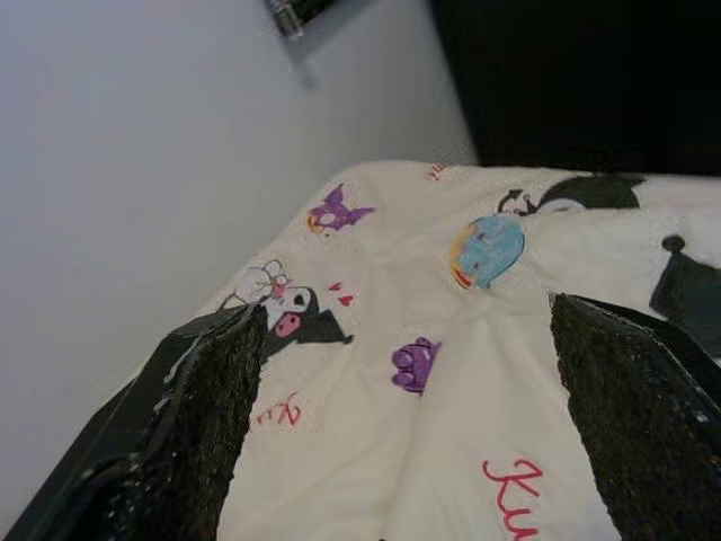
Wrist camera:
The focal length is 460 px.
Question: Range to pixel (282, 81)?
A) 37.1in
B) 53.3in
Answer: A)

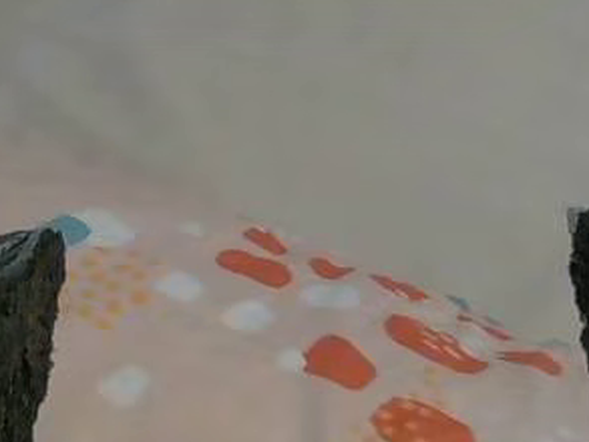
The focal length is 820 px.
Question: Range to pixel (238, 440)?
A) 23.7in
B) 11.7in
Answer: B)

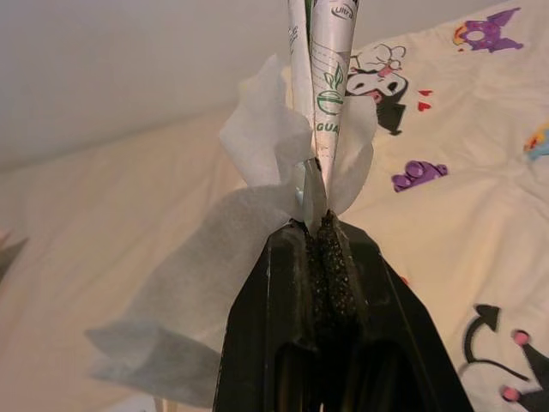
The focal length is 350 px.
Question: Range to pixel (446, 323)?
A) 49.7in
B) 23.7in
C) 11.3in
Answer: C)

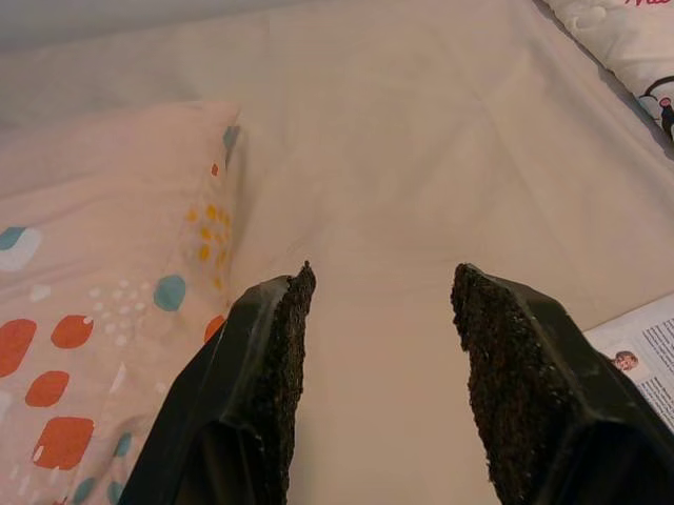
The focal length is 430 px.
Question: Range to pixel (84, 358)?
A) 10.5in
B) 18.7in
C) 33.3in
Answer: A)

